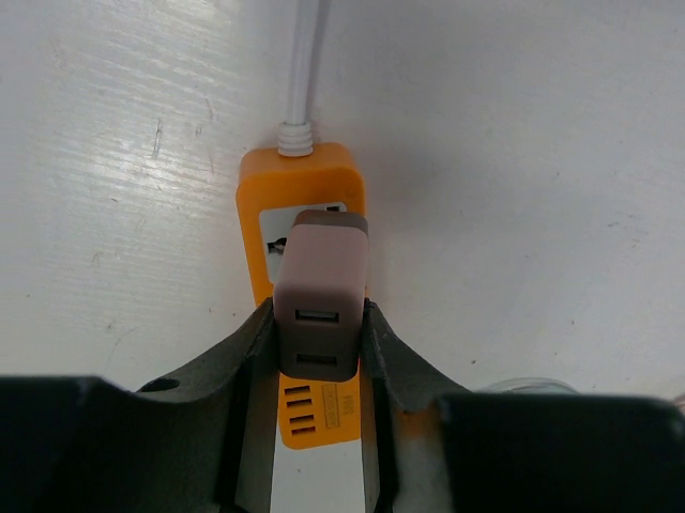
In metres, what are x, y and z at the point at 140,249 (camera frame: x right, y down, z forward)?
(-0.092, -0.004, 0.191)

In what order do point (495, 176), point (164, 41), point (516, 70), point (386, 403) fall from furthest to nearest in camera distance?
1. point (495, 176)
2. point (516, 70)
3. point (164, 41)
4. point (386, 403)

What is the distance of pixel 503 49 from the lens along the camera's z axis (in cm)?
16.9

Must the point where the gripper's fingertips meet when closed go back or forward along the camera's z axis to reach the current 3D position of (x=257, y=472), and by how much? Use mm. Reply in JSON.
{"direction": "back", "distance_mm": 54}

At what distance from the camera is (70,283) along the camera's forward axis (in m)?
0.195

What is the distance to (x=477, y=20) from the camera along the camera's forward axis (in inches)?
6.40

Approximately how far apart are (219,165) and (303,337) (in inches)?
3.66

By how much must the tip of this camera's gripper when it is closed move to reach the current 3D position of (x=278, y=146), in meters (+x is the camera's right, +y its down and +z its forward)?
(-0.019, -0.063, 0.021)

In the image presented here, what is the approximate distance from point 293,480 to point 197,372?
0.251m

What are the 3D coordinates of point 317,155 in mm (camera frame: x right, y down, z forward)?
(-9, -41, 166)

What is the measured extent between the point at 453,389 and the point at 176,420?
0.049 m

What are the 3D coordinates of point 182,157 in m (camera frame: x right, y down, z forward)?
(-0.066, -0.042, 0.173)

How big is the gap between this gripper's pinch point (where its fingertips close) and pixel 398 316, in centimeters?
9.2

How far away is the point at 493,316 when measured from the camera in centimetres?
24.2

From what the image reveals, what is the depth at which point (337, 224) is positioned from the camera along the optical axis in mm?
138

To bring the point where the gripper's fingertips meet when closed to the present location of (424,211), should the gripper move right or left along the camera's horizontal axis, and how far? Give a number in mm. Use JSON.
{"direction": "right", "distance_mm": 46}

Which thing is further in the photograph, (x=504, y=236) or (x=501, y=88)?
(x=504, y=236)

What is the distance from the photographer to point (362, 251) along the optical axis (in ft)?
0.422

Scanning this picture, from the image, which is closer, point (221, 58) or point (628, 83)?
point (221, 58)

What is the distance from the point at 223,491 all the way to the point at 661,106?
23.4cm

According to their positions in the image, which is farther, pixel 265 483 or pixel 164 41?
pixel 164 41

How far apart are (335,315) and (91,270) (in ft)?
0.449

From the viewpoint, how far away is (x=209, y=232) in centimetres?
19.2

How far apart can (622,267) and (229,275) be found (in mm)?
218

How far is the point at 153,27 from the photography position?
0.149m

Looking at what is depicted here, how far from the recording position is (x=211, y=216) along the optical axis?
7.39 inches

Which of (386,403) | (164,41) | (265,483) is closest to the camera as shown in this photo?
(386,403)
